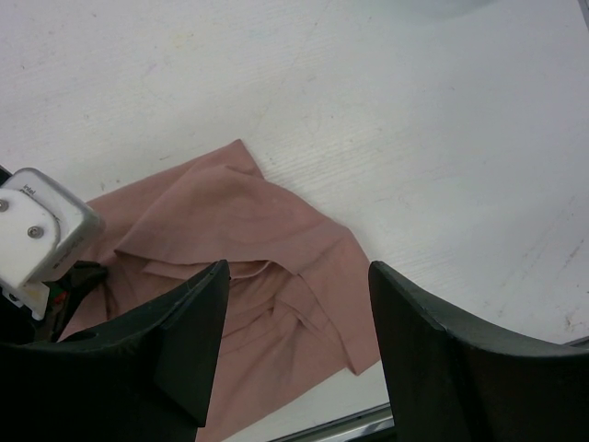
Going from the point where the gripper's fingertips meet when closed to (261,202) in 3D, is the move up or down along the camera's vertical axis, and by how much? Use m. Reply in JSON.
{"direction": "up", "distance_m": 0.039}

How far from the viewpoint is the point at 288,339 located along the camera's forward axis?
1.055ft

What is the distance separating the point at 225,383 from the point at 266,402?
0.132ft

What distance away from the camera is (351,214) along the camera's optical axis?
322 millimetres

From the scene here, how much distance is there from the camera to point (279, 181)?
0.32m

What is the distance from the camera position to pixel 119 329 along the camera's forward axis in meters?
0.08

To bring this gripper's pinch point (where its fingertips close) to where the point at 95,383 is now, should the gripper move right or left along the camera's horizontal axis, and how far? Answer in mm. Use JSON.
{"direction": "left", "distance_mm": 30}

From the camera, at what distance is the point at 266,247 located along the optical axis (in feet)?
0.91

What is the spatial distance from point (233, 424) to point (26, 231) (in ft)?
0.82

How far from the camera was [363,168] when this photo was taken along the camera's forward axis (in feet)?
1.05

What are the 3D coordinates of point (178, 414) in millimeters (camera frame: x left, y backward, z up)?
(31, -89, -47)

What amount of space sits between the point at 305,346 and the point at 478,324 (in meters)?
0.26

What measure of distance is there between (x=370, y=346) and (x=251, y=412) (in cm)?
12.3

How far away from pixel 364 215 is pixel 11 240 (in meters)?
0.25

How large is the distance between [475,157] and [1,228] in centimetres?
33.4

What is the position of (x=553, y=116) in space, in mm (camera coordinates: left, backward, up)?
(-224, -318, 98)

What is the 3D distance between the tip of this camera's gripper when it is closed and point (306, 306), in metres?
0.17

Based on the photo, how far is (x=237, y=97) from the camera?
1.063 ft

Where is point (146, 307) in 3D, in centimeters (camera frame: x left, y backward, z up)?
(4.2, -9.6, -2.1)

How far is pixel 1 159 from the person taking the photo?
1.077ft

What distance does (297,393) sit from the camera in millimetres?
323

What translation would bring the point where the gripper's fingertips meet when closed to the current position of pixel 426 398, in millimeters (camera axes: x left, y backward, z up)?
(-30, 66, -22)
